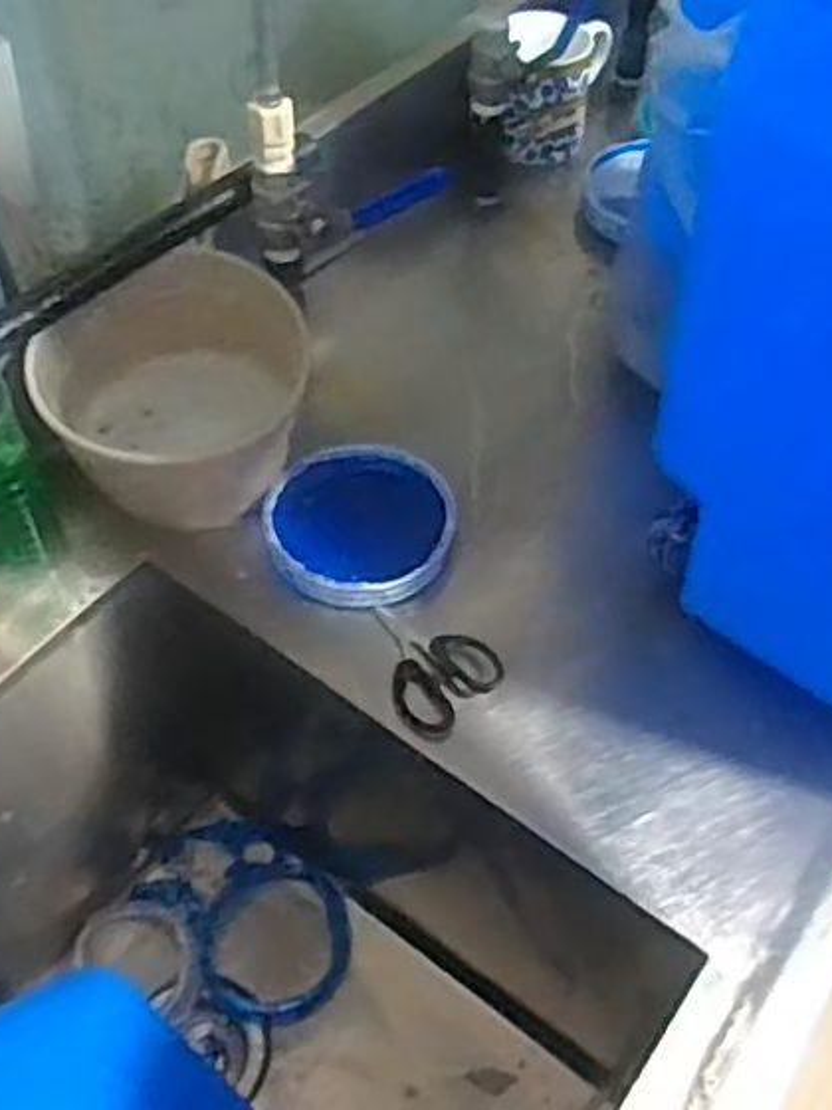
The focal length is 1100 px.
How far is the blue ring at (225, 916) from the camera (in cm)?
91.7
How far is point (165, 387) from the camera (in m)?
0.670
